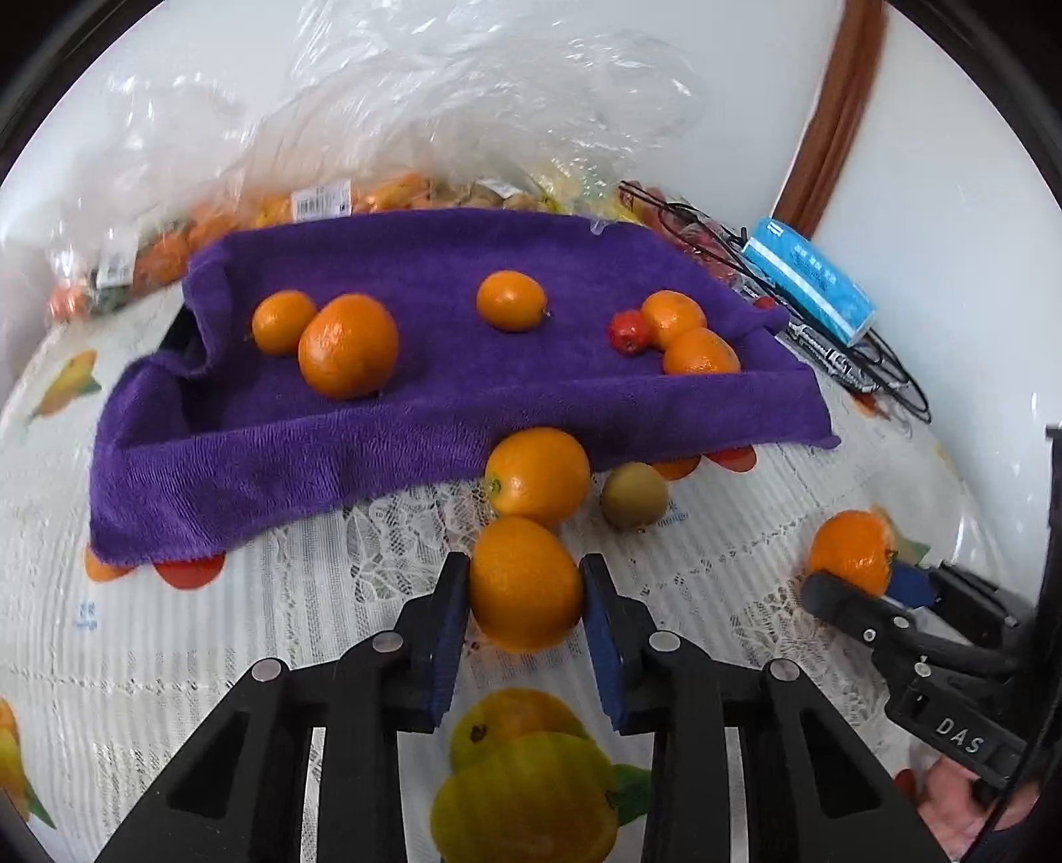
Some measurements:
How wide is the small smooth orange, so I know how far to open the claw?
3.0 centimetres

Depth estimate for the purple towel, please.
12.1 centimetres

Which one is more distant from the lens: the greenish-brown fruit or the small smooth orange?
the greenish-brown fruit

